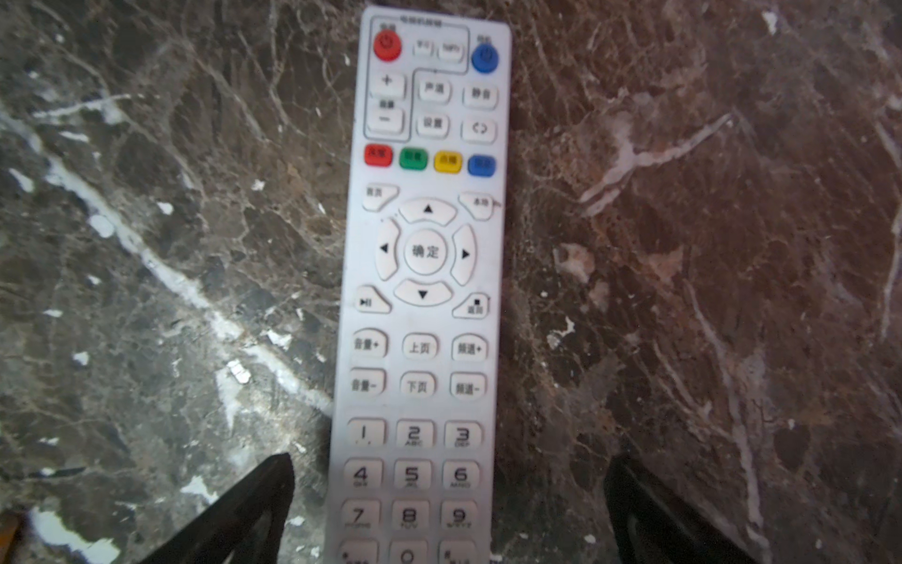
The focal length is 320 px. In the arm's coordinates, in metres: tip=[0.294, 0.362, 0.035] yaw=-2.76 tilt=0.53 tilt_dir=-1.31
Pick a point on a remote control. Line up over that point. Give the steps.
Remote control: at (411, 459)
Spot straight below the gripper: (442, 467)
Gap right in the picture ~ -0.010 m
Gap up in the picture ~ 0.003 m
Picture right, in the arm's axes = (cos(yaw), sin(yaw)) = (cos(-2.76), sin(-2.76)) = (-0.928, -0.372)
Picture up, in the arm's axes = (-sin(yaw), cos(yaw)) = (0.372, -0.928)
Move = gap right * picture right + gap up * picture up = -0.010 * (-0.928, -0.372) + 0.003 * (0.372, -0.928) = (0.010, 0.001) m
Goal = tip + move = (0.294, 0.362) + (0.010, 0.001) = (0.304, 0.363) m
Length of the move = sqrt(0.010**2 + 0.001**2) = 0.010 m
Lined up before the move (within 0.02 m)? 0.010 < 0.02, so yes
